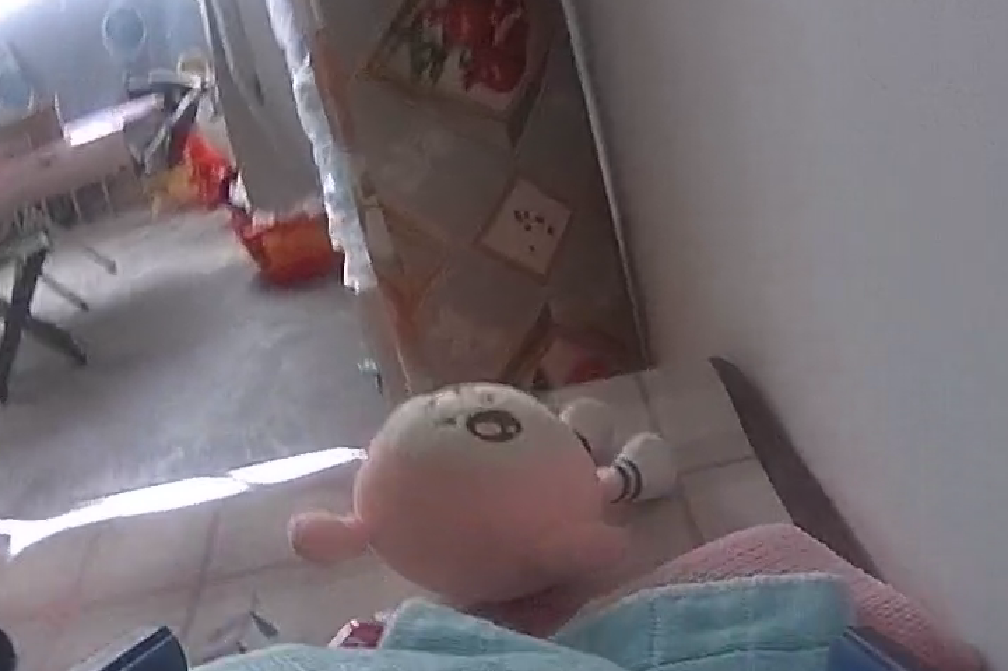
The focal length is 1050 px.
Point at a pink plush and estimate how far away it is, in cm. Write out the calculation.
Location: (481, 498)
Endpoints: (364, 460), (622, 540)
Apparent span = sqrt((622 - 364)^2 + (540 - 460)^2) = 270 px
Physical span ≈ 9.0 cm
Depth = focal length * physical span / apparent span = 1050 * 9.0 / 270 = 35.0 cm
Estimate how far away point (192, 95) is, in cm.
308.7
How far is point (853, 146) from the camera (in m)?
0.28
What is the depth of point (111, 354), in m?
2.20
